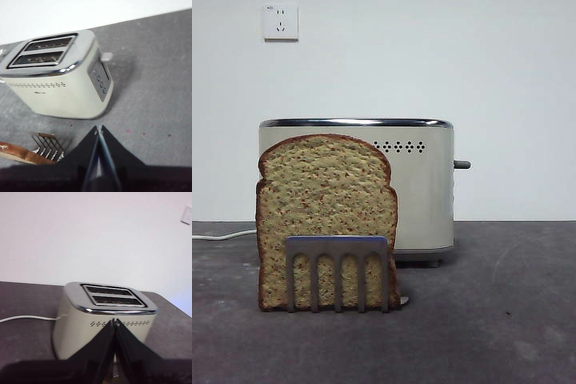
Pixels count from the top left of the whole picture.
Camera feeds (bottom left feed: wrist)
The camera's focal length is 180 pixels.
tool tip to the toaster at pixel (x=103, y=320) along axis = 23.5 centimeters.
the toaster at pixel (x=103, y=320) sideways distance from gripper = Left by 2.5 centimeters.
